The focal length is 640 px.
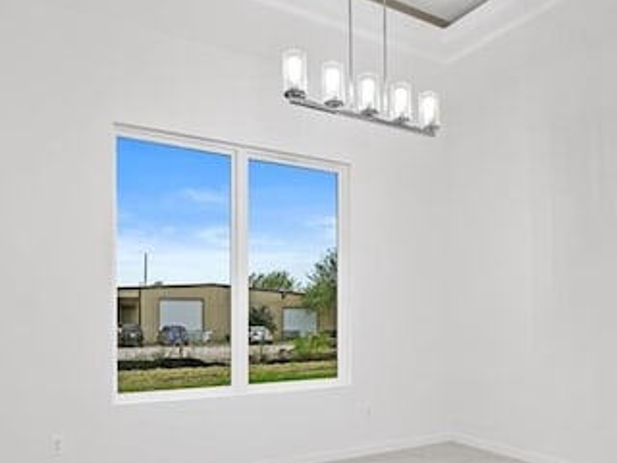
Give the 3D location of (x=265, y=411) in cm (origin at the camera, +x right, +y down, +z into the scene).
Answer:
(-31, 133, 462)

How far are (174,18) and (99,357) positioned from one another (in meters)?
2.21

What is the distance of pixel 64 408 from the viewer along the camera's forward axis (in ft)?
13.0

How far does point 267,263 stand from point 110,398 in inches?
60.4

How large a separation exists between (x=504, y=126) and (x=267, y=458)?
10.5 feet

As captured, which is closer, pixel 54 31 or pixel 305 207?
pixel 54 31

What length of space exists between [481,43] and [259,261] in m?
2.30

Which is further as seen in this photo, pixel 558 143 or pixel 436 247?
pixel 436 247

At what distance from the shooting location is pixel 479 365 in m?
5.19

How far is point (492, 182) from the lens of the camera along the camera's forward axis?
5228mm

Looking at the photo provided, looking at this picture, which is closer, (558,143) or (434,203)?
(558,143)

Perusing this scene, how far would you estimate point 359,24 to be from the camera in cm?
452

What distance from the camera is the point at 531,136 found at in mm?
4909

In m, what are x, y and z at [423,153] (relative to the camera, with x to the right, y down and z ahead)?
(1.02, -0.68, 5.67)

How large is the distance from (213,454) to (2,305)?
164cm

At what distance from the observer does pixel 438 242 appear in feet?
18.6

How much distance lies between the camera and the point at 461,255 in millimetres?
5483

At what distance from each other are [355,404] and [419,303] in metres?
1.07

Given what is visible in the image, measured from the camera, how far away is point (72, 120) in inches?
166

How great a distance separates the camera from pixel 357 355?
513cm

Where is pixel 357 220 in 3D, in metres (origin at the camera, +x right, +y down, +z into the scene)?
(0.41, -0.08, 5.27)
